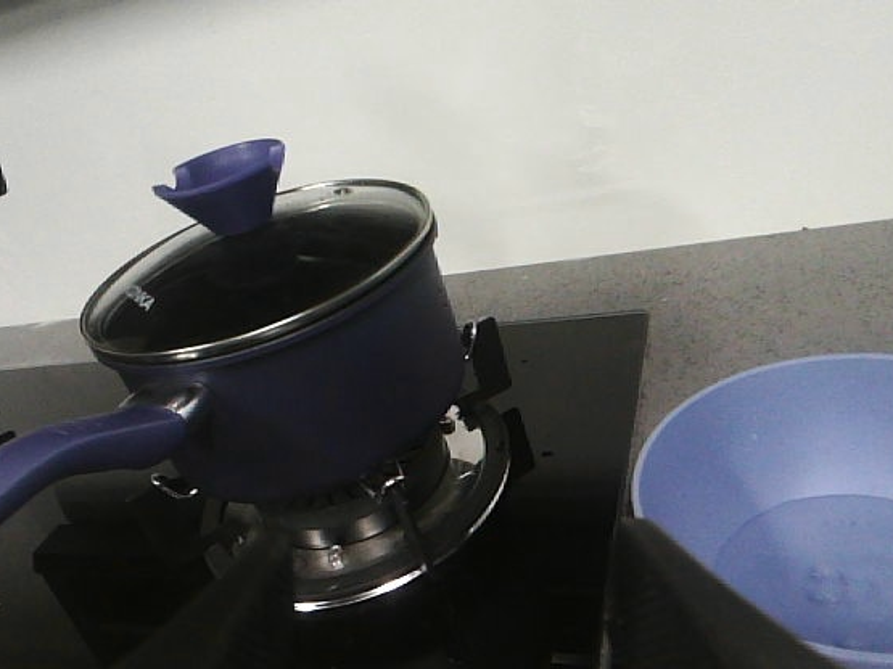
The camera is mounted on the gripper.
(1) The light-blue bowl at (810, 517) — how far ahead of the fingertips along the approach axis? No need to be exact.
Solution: 19cm
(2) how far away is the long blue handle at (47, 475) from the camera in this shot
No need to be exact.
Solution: 26cm
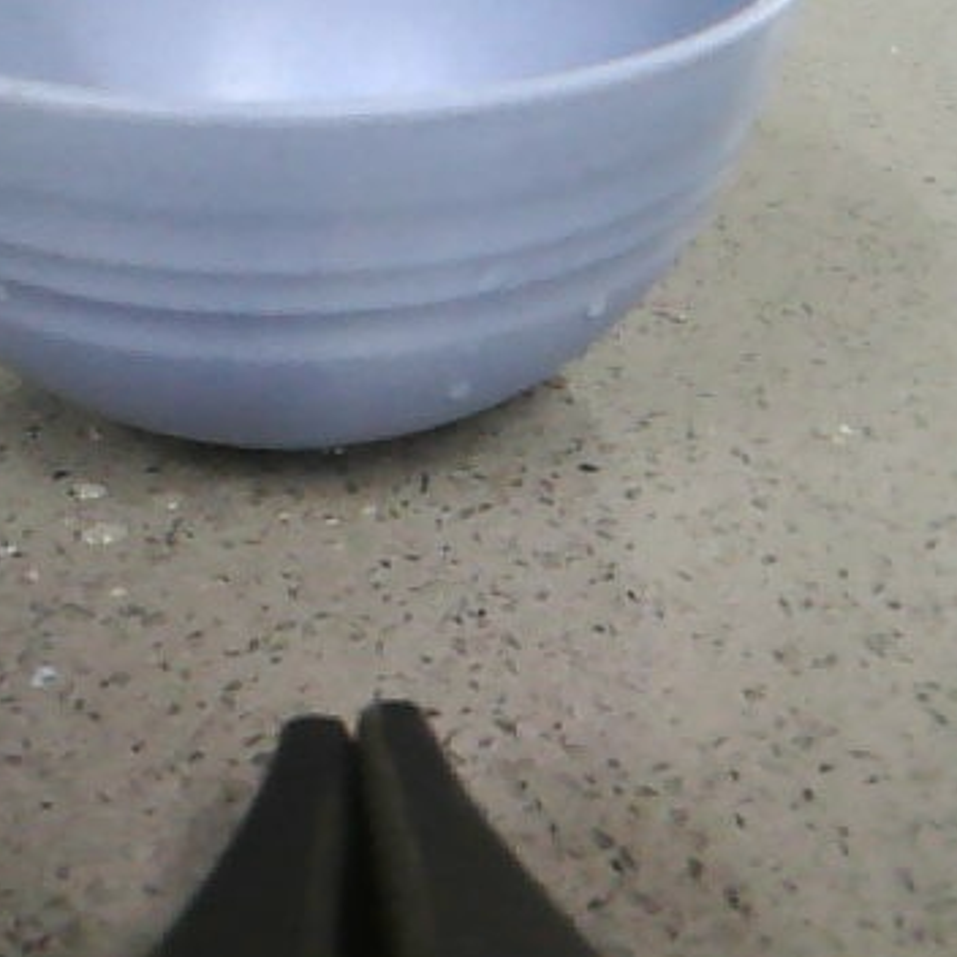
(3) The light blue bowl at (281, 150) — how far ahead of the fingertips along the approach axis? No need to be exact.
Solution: 4cm
